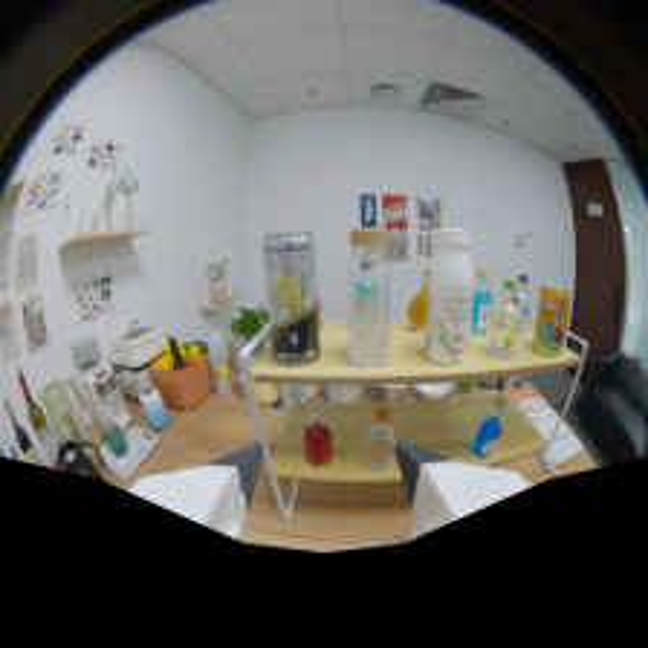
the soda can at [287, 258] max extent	137 millimeters
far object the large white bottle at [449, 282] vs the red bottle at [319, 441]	The red bottle
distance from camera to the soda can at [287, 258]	242 millimeters
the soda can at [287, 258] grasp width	51 millimeters
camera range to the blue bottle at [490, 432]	284 millimeters
